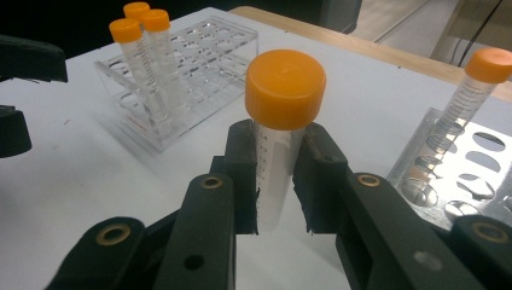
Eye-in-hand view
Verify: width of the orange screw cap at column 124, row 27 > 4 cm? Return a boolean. False
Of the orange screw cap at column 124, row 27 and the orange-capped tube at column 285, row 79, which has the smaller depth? The orange-capped tube
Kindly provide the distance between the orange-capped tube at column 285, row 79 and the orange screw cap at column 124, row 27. 6.9 in
